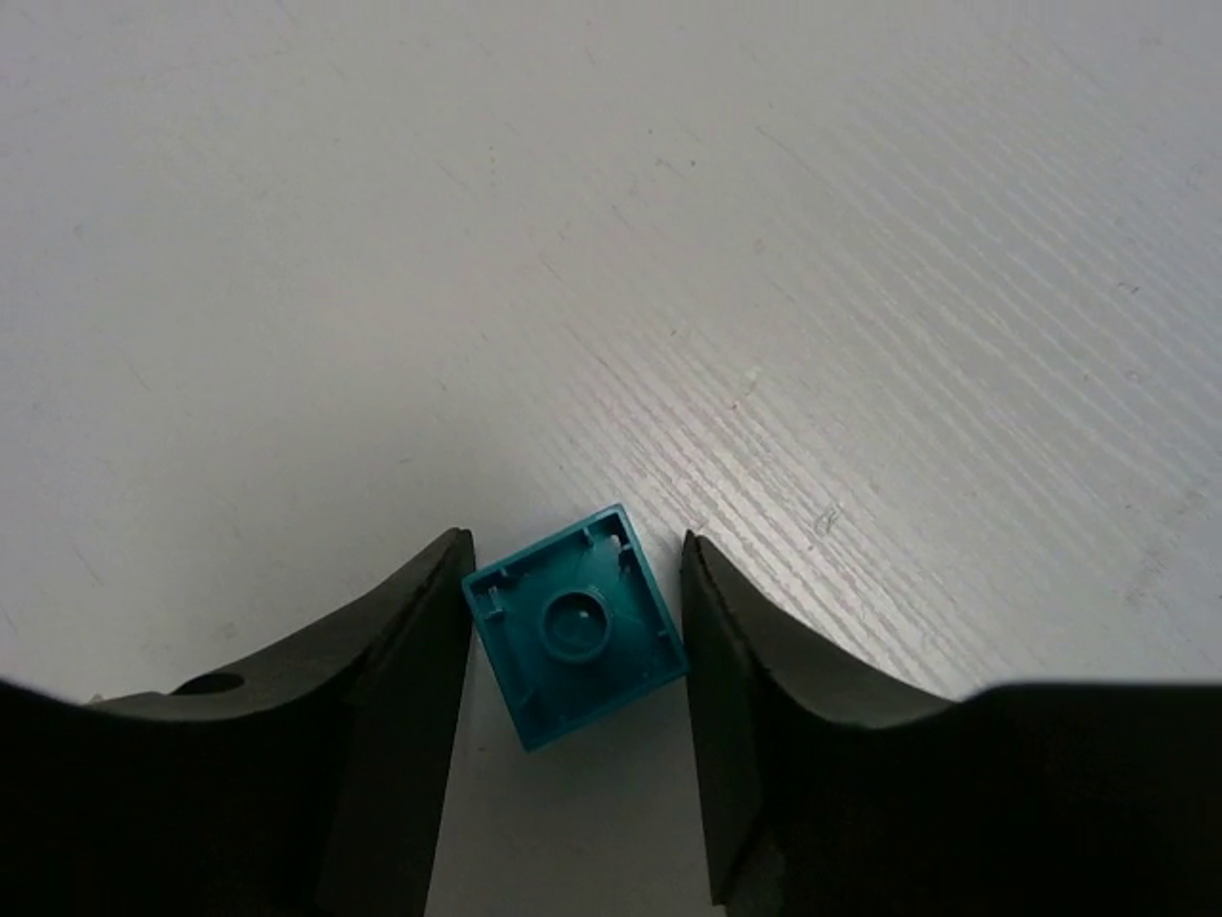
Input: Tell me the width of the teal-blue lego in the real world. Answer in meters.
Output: 0.030 meters
